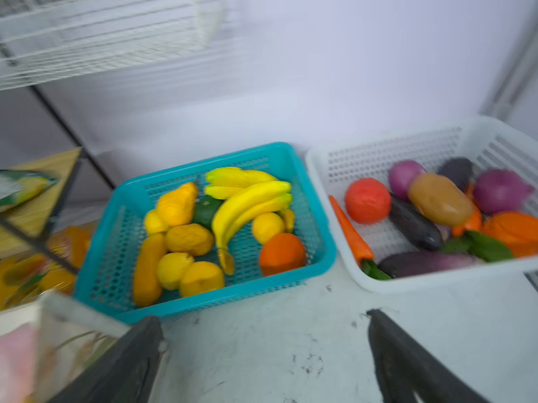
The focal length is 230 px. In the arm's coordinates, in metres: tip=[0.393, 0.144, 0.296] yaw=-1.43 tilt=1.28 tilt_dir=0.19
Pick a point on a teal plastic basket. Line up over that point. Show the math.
Teal plastic basket: pixel (104, 281)
Spot straight below the gripper: below the picture
Gap right in the picture ≈ -0.265 m
Gap up in the picture ≈ 0.132 m
Picture right, in the arm's axes = (cos(yaw), sin(yaw)) = (cos(-1.43), sin(-1.43)) = (0.140, -0.990)
Picture up, in the arm's axes = (-sin(yaw), cos(yaw)) = (0.990, 0.140)
Move = gap right × picture right + gap up × picture up = -0.265 × (0.140, -0.990) + 0.132 × (0.990, 0.140) = (0.094, 0.281) m
Target = tip + move = (0.393, 0.144) + (0.094, 0.281) = (0.487, 0.425) m
Distance to move = √(0.094² + 0.281²) = 0.296 m
Lined up before moving (within 0.02 m)? 0.296 ≥ 0.02, so no
